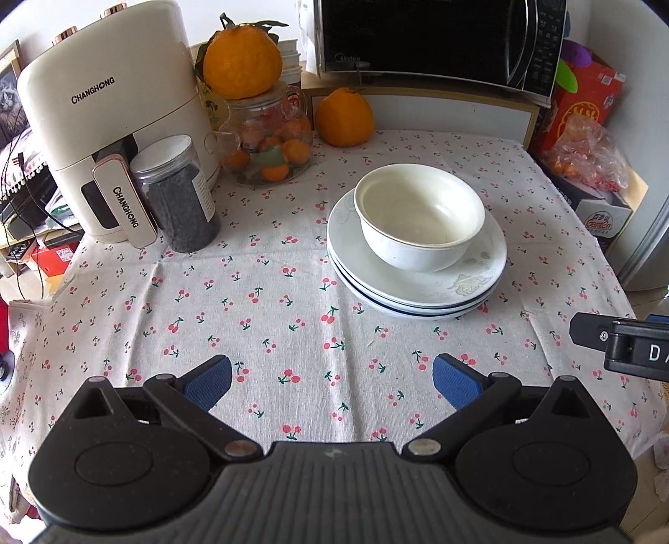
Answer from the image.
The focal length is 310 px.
(1) distance camera the surface at column 473, row 252
[m]
Solution: 0.283
(2) Check whether the camera can see a white air fryer.
Solution: yes
(3) Any dark jar in view?
Solution: yes
(4) Find the white bowl and give the pixel. Write "N/A" for anything that's not in the picture.
Solution: column 418, row 218
(5) does the surface at column 248, row 374 sit further than 0.19m away from the lens
Solution: yes
